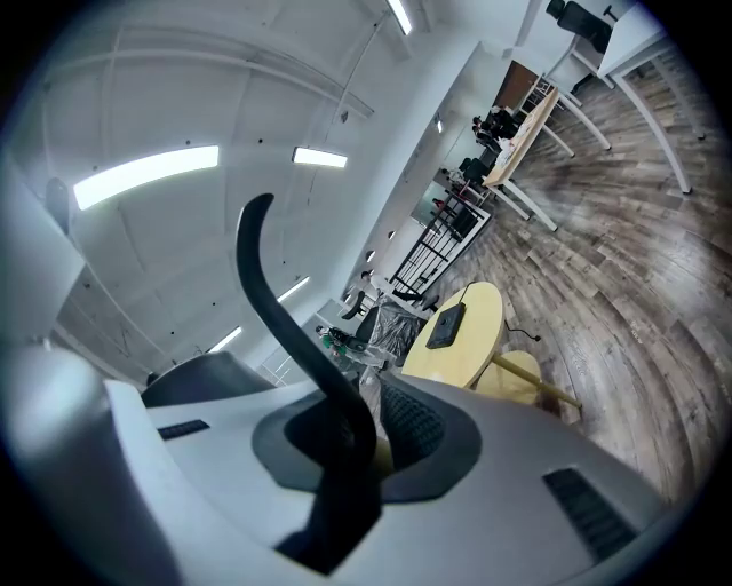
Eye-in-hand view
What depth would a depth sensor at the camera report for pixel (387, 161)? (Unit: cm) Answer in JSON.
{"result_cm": 318}

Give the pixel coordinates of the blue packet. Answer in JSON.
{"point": null}

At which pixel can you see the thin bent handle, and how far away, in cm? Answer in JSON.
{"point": [281, 324], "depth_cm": 7}

